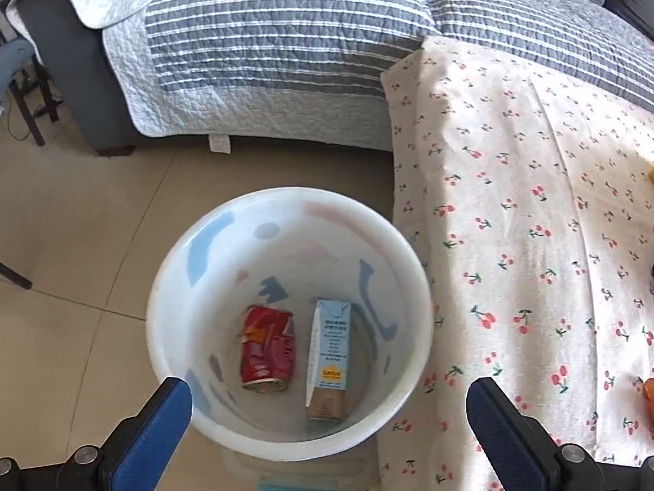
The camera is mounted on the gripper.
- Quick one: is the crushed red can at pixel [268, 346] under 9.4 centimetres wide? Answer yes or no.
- yes
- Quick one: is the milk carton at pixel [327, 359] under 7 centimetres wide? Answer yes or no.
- yes
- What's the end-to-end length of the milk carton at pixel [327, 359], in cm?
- around 11.4 centimetres
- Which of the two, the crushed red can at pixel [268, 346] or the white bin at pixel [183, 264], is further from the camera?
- the crushed red can
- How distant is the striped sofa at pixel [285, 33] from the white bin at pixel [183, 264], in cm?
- around 36.5 centimetres
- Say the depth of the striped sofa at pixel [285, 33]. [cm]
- around 37.9 centimetres
